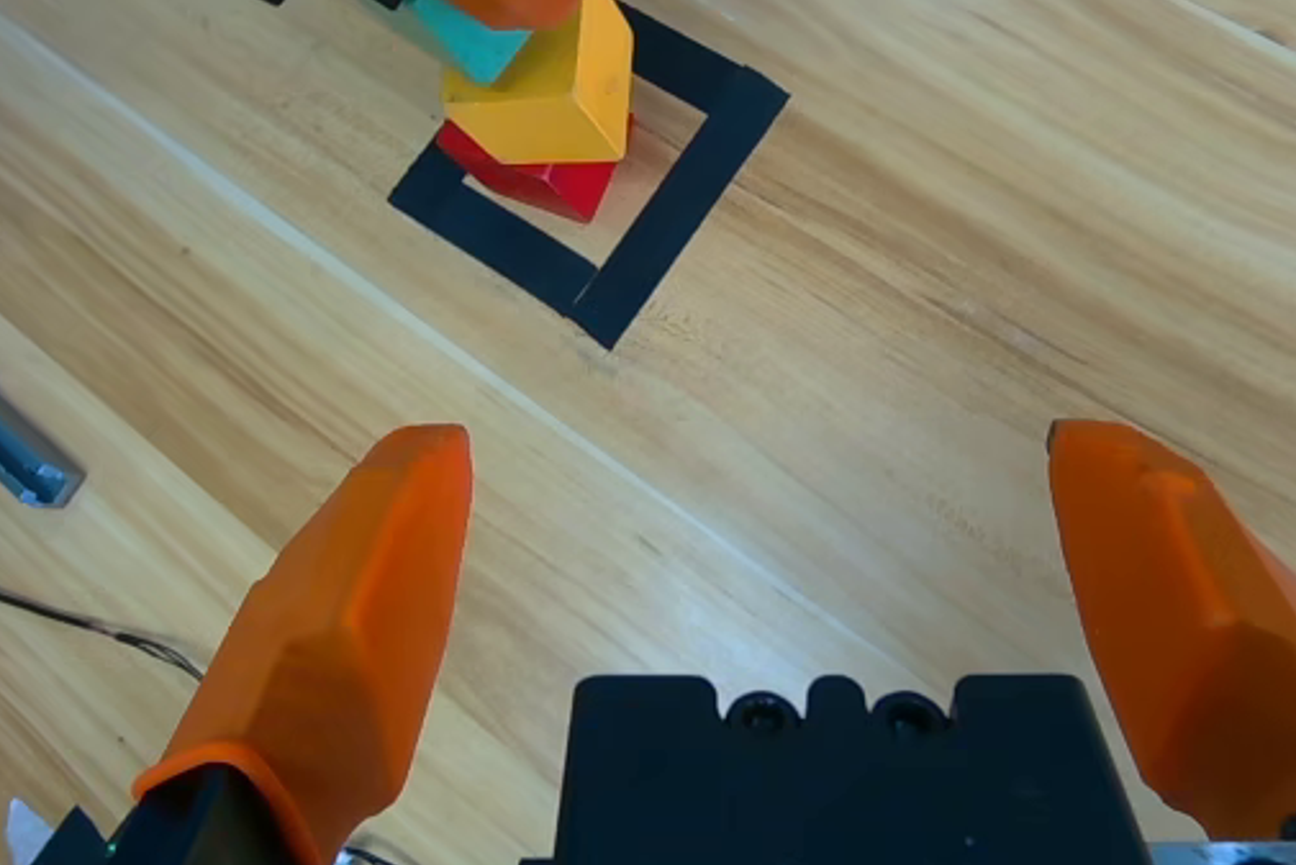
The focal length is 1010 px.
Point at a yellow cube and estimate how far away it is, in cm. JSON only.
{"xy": [558, 109], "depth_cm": 26.1}
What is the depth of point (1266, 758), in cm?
9.8
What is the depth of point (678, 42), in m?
0.340
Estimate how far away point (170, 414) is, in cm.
35.4
